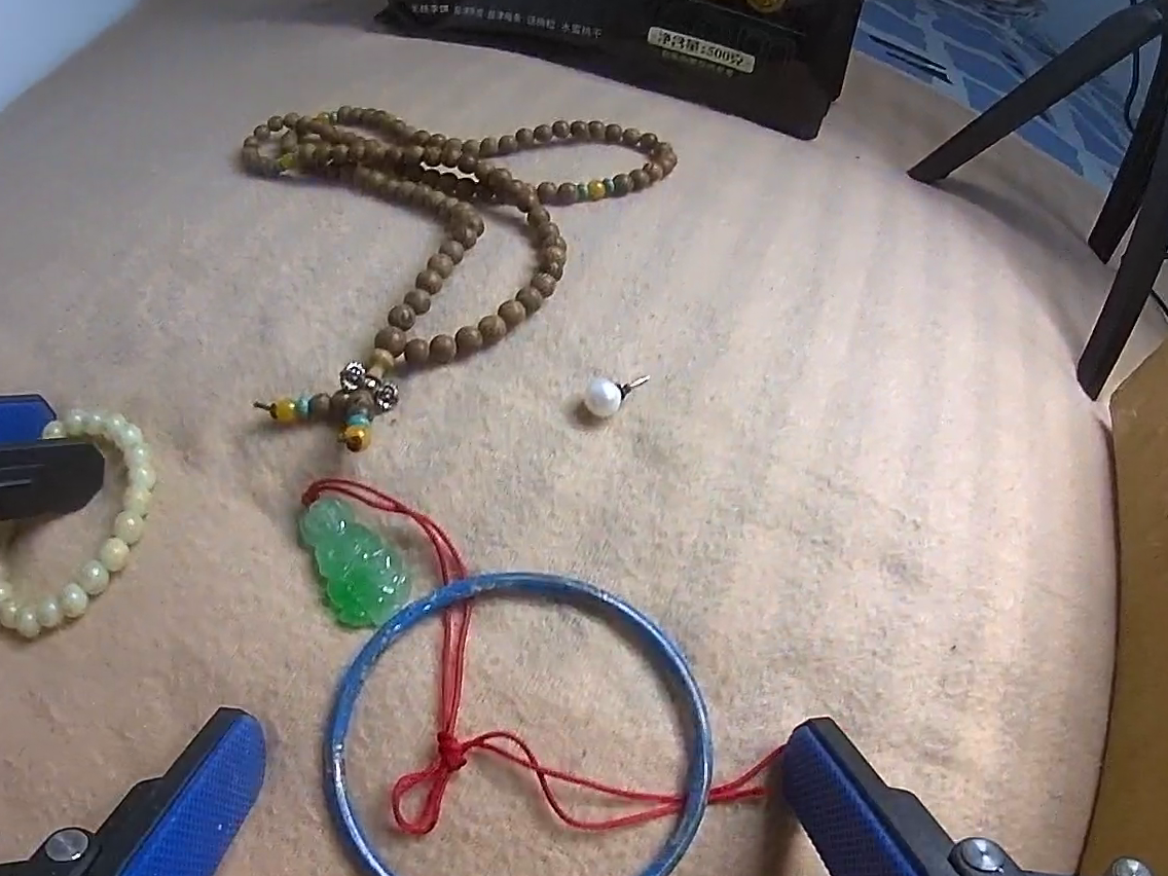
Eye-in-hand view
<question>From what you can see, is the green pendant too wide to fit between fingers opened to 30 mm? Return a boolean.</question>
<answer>False</answer>
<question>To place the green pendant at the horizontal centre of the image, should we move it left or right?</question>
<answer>right</answer>
